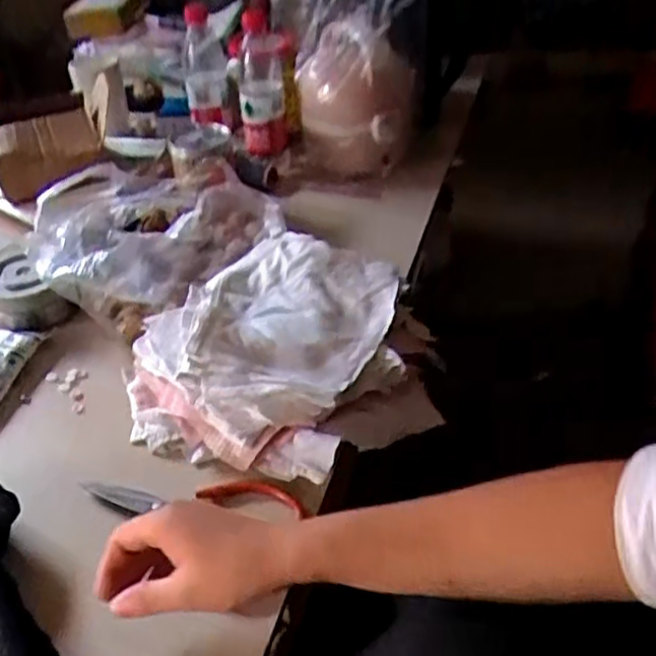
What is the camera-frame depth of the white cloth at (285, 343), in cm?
66.5
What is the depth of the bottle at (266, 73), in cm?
101.5
